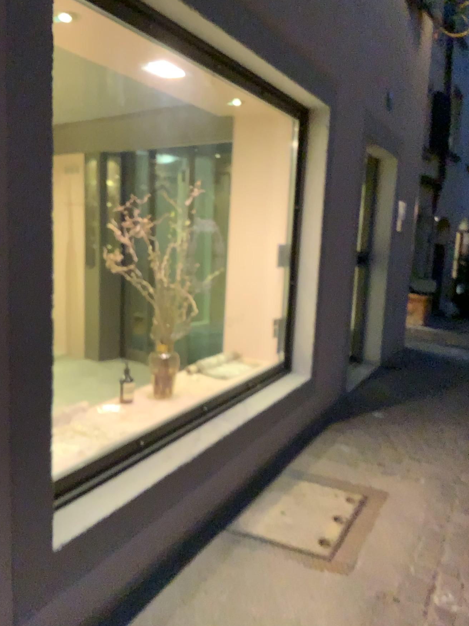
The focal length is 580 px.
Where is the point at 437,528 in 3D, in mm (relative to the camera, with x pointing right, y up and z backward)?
(924, -978, -2615)

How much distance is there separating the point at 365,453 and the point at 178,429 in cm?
139

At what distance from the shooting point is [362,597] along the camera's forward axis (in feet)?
6.80

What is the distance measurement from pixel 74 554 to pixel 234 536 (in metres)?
0.86

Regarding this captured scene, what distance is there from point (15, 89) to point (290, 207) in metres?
2.45

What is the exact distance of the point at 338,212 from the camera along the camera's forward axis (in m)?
3.97

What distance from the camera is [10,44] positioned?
1350 millimetres

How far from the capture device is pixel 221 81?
2.84 meters

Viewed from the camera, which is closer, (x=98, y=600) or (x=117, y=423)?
(x=98, y=600)

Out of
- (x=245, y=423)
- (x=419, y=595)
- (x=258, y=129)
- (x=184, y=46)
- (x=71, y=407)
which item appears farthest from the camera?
(x=258, y=129)

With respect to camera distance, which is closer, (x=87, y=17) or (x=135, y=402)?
(x=87, y=17)

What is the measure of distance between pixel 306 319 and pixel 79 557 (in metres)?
2.27

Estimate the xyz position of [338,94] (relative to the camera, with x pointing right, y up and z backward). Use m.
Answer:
(0.68, 1.42, -3.76)

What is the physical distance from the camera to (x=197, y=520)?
2.52 metres

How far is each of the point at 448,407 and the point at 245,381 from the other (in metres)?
2.08

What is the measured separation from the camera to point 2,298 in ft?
4.54

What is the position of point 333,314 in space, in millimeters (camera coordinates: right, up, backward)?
(713, -9, -4142)

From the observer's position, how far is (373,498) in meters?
2.86

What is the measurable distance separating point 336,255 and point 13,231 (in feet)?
9.58

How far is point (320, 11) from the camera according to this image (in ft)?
11.0

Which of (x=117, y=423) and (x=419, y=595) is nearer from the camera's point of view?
(x=419, y=595)

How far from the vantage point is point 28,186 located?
1.44 metres

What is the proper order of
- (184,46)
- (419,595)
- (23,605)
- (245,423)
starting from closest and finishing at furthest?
1. (23,605)
2. (419,595)
3. (184,46)
4. (245,423)
